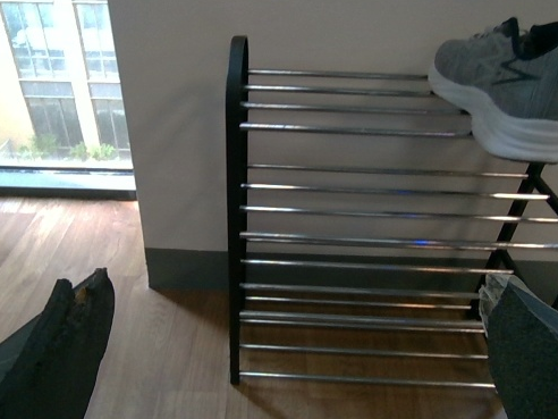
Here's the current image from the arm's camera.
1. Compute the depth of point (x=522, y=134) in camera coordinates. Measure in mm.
390 mm, roughly.
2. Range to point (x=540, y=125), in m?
About 0.379 m.
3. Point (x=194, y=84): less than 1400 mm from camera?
yes
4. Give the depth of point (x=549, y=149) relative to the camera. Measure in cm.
Close to 38.6 cm.
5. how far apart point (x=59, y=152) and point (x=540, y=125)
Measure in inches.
Best guess: 48.2 in.
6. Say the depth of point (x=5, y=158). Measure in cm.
That's 126.6 cm.
